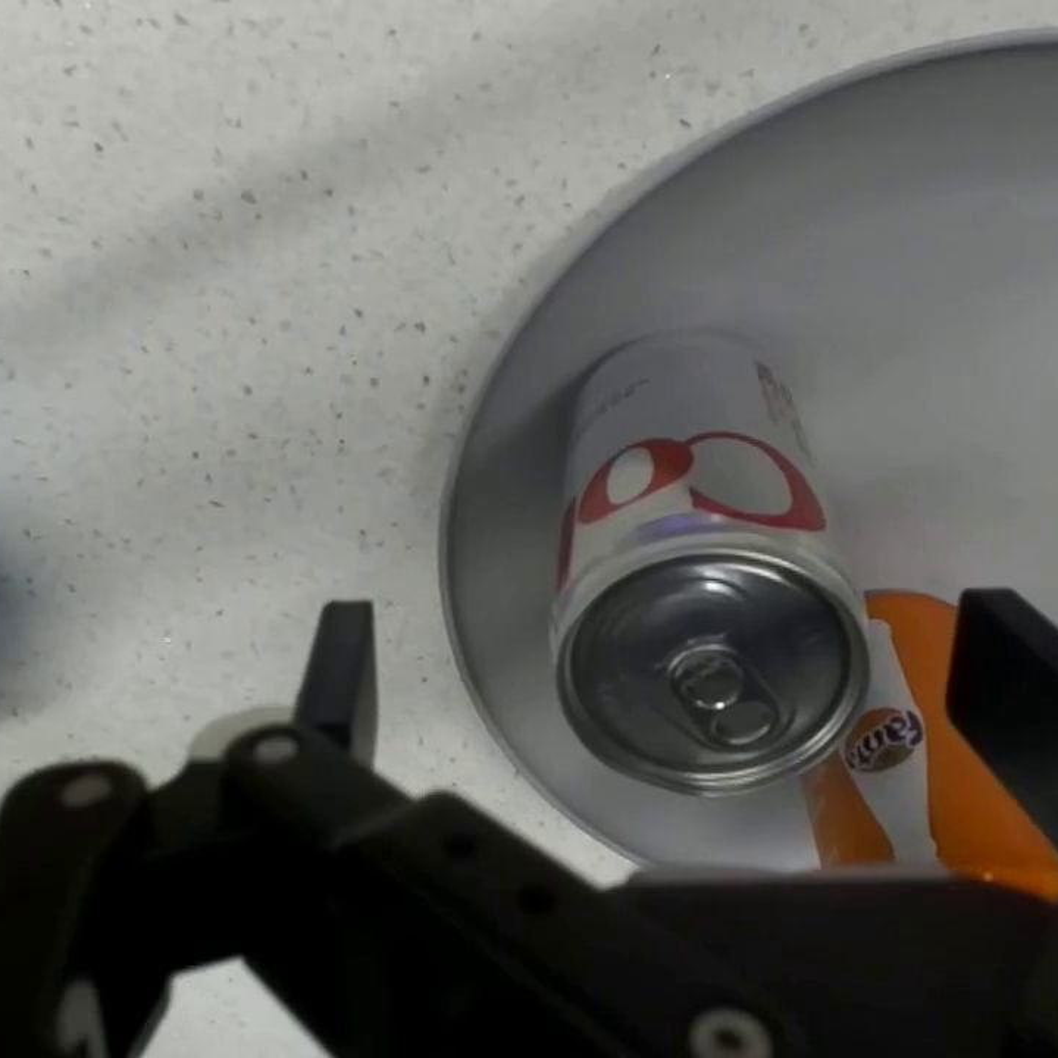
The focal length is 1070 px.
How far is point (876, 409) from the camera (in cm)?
27.0
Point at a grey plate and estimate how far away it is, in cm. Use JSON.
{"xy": [1036, 237], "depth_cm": 24.5}
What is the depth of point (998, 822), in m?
0.224
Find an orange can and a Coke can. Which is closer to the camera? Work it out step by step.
Orange can: at (905, 798), depth: about 23.7 cm
Coke can: at (710, 651), depth: about 18.6 cm
Compare the depths: 18.6 < 23.7
Closer: Coke can
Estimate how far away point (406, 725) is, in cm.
34.4
